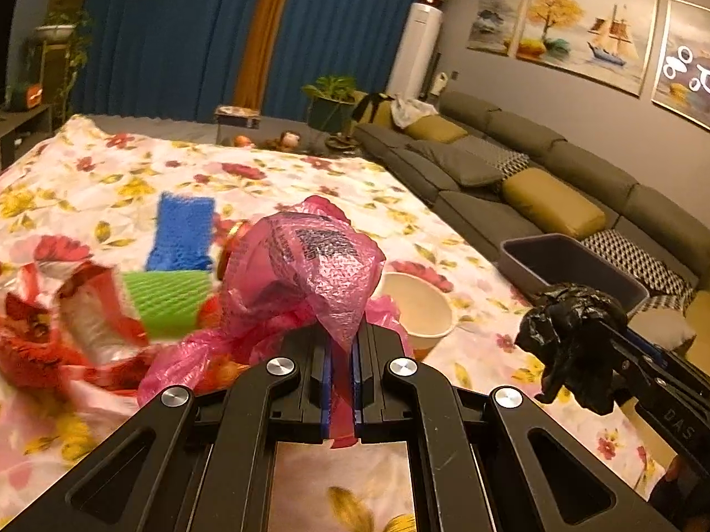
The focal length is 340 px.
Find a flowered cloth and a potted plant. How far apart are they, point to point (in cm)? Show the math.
Flowered cloth: pixel (66, 212), depth: about 31.8 cm
Potted plant: pixel (332, 94), depth: about 149.5 cm
Offset across the image: about 64.1 cm
Depth offset = 149.5 - 31.8 = 117.7 cm
Distance = sqrt(offset across the image^2 + depth offset^2) = sqrt(64.1^2 + 117.7^2) = 134.0 cm
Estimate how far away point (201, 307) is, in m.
0.231
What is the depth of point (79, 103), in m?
2.381
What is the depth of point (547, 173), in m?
1.794
